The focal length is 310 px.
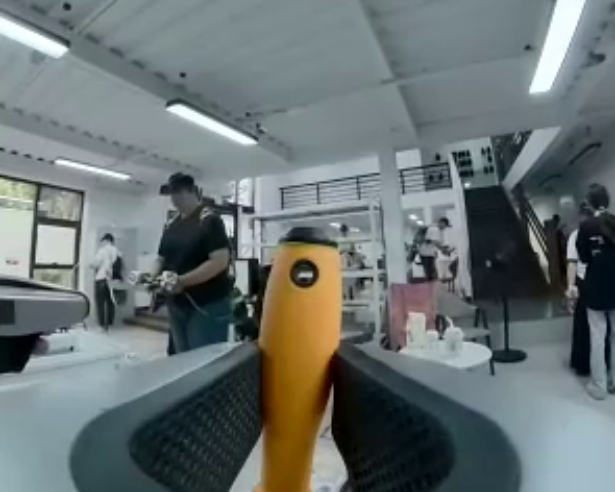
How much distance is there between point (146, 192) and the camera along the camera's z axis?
19.178ft

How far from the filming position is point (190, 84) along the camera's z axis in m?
2.736

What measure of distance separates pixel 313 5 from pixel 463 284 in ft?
16.324

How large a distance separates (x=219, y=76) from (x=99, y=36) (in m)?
1.132

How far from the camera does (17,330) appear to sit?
0.608 ft

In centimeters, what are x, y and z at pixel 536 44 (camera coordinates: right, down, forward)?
(202.3, -166.1, 207.0)

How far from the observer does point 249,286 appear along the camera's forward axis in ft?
11.745

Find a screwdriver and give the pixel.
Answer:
(297, 388)

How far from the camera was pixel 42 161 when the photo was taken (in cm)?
481.1

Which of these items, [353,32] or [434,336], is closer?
[434,336]

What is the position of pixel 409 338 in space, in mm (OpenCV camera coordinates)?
(564, 523, 1733)

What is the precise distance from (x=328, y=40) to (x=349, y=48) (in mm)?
210

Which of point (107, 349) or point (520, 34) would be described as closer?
point (107, 349)

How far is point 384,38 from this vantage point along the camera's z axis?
7.065 feet

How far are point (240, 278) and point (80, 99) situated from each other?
273.1 centimetres

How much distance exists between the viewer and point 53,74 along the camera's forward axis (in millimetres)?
2252

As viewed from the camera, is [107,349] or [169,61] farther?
[169,61]

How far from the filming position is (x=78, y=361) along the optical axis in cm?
120.2
